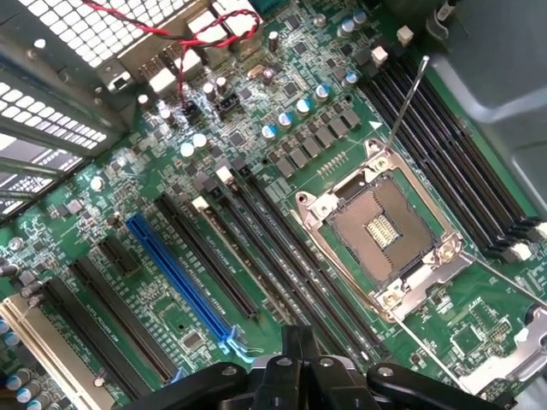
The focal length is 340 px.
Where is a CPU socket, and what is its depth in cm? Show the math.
Position in the image: (386, 231)
Endpoints: (342, 179), (427, 290)
Size in the image = √((427 - 342)² + (290 - 179)²) = 140 px
Real size ≈ 8.6 cm
Distance = focal length · real size / size in the image = 340 · 8.6 / 140 = 20.9 cm
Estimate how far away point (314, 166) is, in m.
0.213
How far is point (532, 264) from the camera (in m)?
0.224
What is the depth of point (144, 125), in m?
0.206
